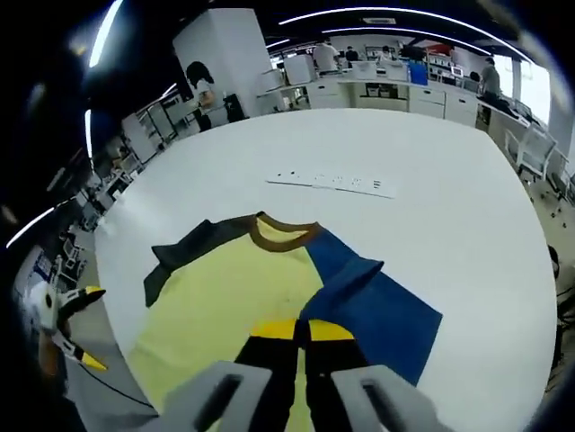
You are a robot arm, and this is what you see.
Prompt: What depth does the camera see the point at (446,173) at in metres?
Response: approximately 0.332 m

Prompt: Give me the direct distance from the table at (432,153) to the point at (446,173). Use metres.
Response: approximately 0.096 m

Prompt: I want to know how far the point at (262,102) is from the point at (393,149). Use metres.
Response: approximately 2.658 m

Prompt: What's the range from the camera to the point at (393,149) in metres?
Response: approximately 0.430 m

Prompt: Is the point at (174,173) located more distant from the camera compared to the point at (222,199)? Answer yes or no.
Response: yes

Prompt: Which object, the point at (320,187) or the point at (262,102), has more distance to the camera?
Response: the point at (262,102)

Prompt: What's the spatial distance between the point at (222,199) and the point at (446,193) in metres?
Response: approximately 0.525 m

